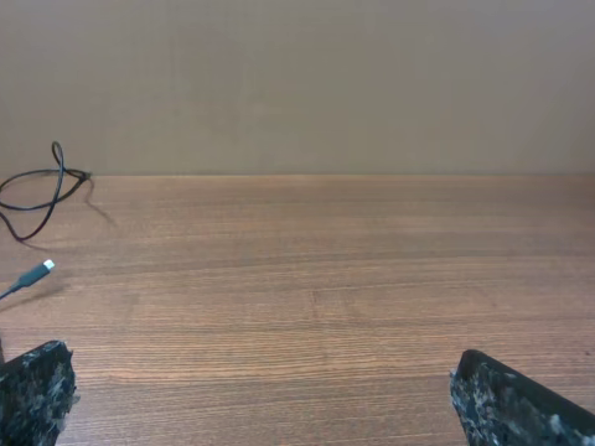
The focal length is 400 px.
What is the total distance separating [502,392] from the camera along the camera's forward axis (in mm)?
80

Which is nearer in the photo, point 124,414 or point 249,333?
point 124,414

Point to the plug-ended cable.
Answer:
(10, 294)

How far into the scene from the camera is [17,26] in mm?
481

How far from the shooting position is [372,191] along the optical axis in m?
0.592

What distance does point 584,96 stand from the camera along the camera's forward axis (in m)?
0.633

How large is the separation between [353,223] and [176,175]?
11.15 inches

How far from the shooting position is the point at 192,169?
0.611 metres

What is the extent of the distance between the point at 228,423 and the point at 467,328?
0.723 ft

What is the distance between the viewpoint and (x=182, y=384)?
0.935 ft

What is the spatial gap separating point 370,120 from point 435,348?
37.4cm

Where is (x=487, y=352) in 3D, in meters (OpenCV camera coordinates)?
(0.154, 0.106, 0.337)

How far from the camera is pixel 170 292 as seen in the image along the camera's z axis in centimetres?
37.1

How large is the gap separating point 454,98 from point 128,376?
1.848 ft

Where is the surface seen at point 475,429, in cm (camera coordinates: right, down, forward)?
(3.9, 4.5, 9.0)

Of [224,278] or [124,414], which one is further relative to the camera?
[224,278]

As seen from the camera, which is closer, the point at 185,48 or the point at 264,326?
the point at 264,326

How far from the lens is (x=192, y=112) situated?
1.861 ft
